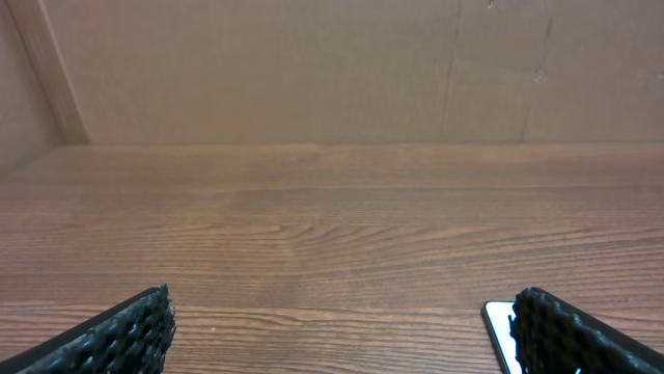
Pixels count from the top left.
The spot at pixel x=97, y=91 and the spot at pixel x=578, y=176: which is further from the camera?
The spot at pixel x=97, y=91.
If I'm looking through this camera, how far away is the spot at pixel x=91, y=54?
56.2 cm.
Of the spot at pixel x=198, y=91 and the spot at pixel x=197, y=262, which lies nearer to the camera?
The spot at pixel x=197, y=262.
